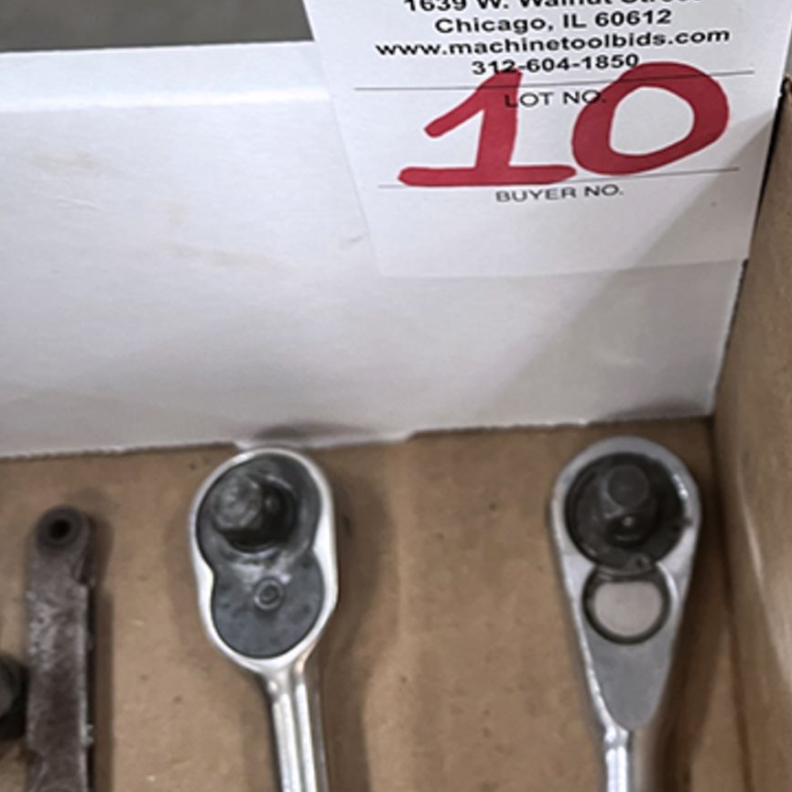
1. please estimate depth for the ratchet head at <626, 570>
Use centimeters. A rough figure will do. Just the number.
33
